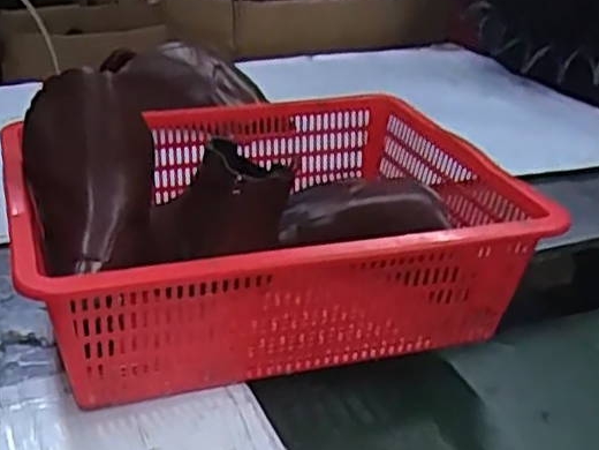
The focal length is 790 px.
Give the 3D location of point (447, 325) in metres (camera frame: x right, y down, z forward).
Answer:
(0.137, 0.094, 0.747)

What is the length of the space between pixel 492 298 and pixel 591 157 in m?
0.52

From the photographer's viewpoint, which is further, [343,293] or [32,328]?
[32,328]

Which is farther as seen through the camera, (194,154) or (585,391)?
(194,154)

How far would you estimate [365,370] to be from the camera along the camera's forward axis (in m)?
0.76

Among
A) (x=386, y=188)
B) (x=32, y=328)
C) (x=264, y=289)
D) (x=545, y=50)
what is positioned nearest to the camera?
(x=264, y=289)

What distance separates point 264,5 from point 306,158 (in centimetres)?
63.1

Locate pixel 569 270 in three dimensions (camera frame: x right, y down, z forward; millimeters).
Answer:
(421, 72, 1270)

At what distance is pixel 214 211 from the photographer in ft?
2.62

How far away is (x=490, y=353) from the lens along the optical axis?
0.85m

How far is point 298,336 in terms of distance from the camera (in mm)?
691

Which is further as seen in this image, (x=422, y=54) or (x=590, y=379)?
(x=422, y=54)

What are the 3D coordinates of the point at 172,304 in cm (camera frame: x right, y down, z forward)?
(-9.9, 6.1, 60.9)

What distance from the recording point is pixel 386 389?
766 mm

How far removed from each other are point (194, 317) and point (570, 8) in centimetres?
96.8

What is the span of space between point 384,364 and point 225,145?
0.27m

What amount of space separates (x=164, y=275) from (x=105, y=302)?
0.166ft

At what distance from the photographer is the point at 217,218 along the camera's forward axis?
810mm

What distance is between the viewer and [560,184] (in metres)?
1.10

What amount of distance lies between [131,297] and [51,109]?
23.4 centimetres

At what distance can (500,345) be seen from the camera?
859 mm

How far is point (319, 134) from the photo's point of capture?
3.174ft

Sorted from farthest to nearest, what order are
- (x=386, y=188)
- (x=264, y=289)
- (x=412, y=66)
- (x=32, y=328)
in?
(x=412, y=66)
(x=386, y=188)
(x=32, y=328)
(x=264, y=289)
